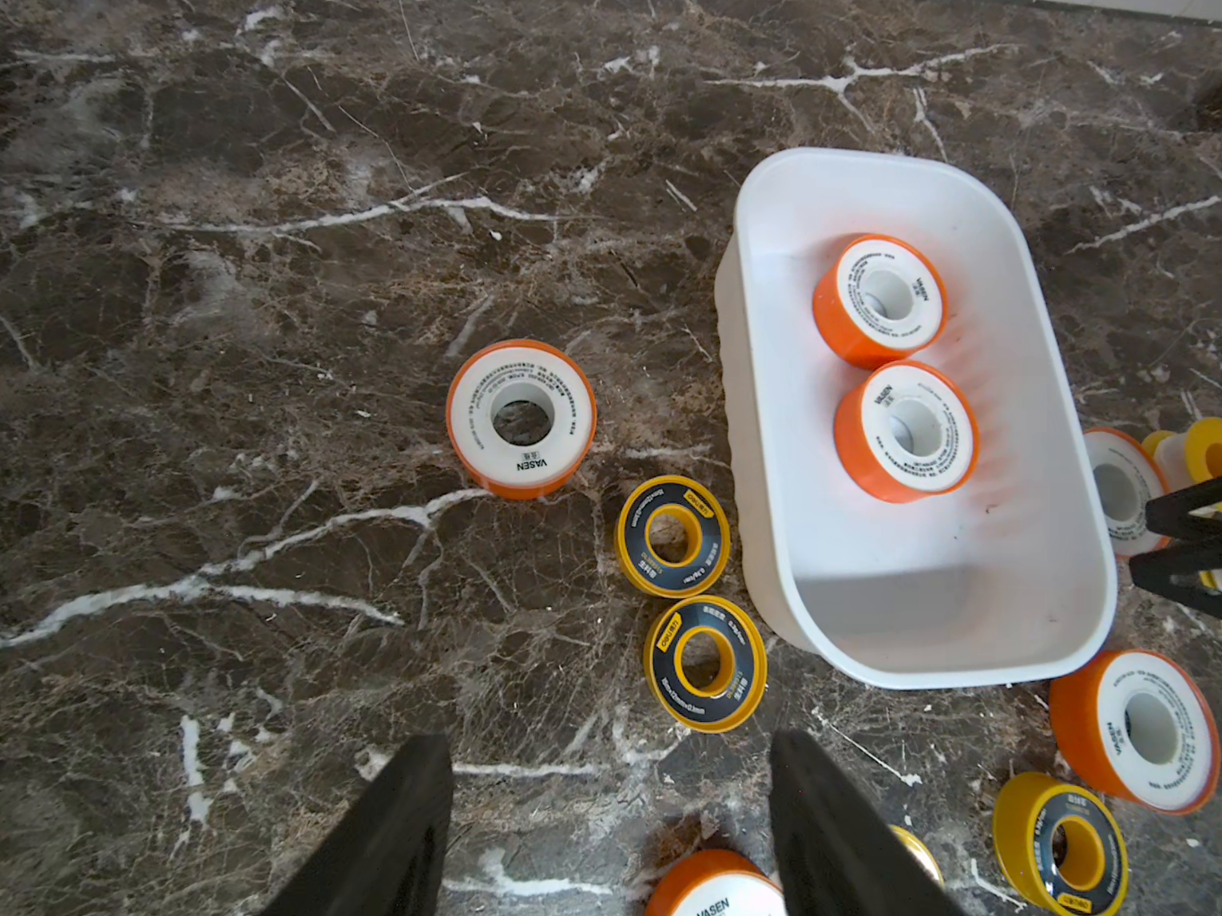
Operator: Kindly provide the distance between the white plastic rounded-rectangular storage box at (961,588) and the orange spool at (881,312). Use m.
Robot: 0.152 m
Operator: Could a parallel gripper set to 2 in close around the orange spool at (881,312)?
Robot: No
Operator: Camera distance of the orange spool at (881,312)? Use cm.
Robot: 31.6 cm
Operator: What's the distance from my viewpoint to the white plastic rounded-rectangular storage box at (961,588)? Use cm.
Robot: 29.3 cm
